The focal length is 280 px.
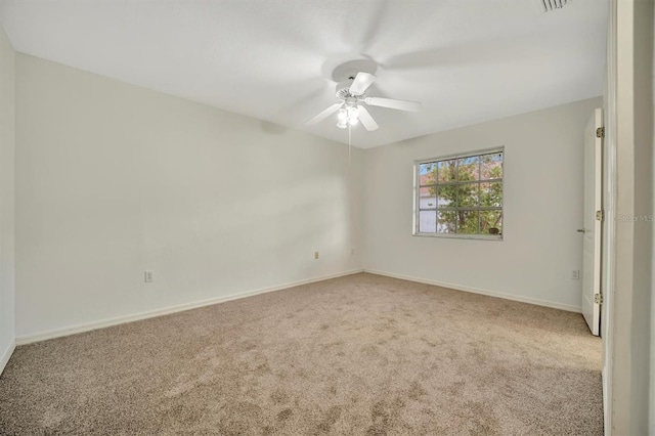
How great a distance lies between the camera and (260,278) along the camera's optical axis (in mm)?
3768

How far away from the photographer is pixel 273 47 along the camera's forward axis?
2131 mm

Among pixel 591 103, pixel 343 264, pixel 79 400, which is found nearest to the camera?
pixel 79 400

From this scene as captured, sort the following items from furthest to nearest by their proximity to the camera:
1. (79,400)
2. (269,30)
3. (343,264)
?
1. (343,264)
2. (269,30)
3. (79,400)

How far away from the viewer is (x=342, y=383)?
5.61 feet

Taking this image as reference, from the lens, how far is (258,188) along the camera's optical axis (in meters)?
3.76

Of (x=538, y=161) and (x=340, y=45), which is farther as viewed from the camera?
(x=538, y=161)

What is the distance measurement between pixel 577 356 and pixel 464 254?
1971mm

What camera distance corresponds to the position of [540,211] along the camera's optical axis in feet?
11.0

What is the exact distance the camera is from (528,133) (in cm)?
342

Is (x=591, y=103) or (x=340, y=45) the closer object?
(x=340, y=45)

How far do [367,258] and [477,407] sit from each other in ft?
12.2

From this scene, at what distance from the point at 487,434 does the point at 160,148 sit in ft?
11.6

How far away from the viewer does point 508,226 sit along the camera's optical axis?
3574 millimetres

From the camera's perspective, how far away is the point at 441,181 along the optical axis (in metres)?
4.34

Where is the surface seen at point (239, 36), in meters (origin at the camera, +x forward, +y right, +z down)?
(2.01, -0.64, -1.33)

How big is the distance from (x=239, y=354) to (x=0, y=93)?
248 cm

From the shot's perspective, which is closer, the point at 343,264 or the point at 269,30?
the point at 269,30

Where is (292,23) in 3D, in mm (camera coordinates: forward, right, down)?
(1862, -239, -1320)

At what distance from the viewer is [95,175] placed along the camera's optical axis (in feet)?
8.46

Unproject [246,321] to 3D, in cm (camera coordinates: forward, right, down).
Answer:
(274, -81, 103)

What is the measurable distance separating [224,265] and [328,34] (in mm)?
2723

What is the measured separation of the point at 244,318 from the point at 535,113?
415cm
